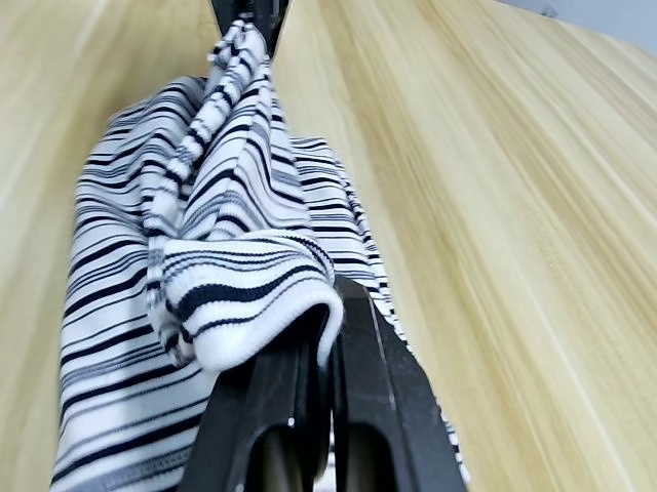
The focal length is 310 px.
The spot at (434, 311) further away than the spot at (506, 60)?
No
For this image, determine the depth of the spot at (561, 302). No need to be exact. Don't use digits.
Nine inches
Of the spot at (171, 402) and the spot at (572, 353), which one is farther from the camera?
The spot at (572, 353)
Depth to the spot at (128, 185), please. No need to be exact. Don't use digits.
Seven inches
